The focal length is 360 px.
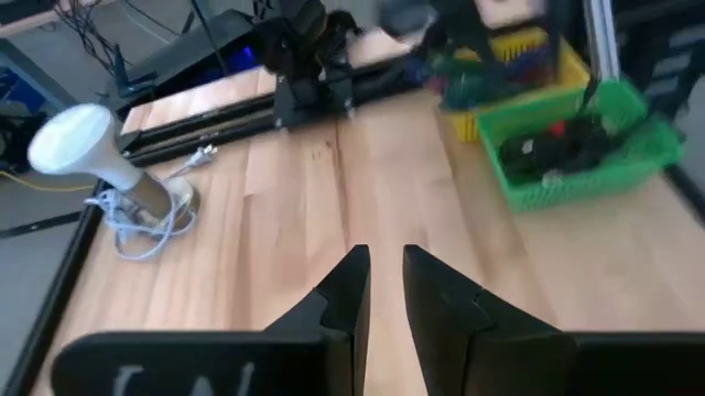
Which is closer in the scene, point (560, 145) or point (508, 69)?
point (560, 145)

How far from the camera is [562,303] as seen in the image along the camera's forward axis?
318 millimetres

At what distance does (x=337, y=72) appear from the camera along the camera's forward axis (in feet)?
1.80

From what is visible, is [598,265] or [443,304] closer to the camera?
[443,304]

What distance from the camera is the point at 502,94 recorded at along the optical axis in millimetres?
390

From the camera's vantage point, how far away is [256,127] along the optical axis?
55.7 cm

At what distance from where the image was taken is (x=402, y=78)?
0.51 m

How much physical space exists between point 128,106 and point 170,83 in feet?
0.47

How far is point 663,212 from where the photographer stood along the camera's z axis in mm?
338

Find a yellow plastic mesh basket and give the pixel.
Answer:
[573,70]

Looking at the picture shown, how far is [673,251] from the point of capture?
0.32 m

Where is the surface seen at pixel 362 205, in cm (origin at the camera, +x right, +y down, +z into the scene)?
(0.9, 0.5, 43.5)

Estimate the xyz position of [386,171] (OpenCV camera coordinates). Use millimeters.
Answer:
(39, -39, 456)

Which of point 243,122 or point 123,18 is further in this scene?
point 123,18

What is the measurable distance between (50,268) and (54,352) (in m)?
1.83

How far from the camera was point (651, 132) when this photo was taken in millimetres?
328

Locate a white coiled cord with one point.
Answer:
(138, 232)

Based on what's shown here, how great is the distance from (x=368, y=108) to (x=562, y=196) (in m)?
0.29

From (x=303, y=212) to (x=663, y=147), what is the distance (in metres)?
0.37
